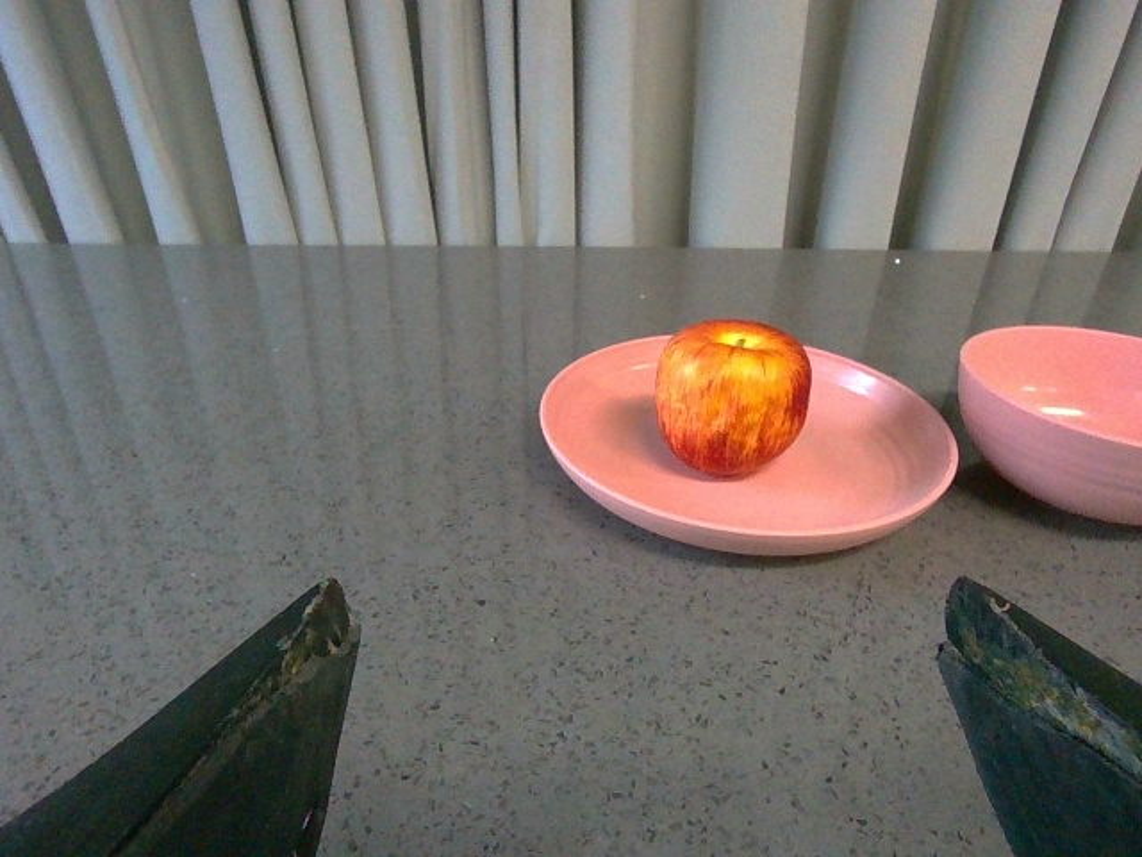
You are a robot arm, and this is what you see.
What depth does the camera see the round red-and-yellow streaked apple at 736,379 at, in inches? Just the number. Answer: 11.6
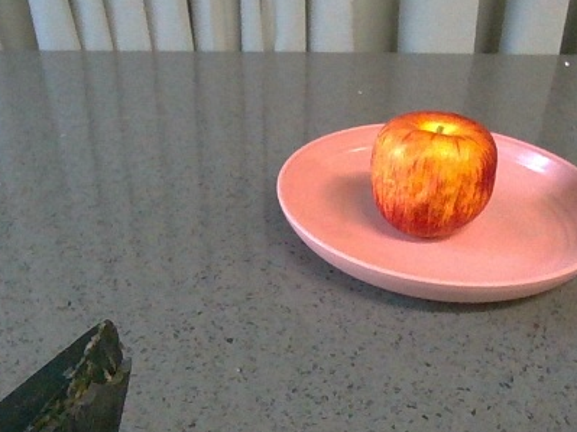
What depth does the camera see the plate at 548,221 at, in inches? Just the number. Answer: 13.6
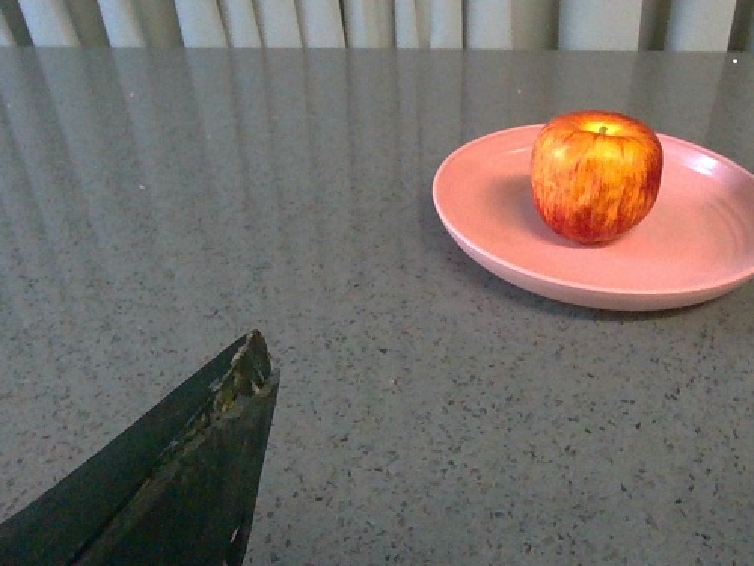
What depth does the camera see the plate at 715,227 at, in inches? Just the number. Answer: 13.5
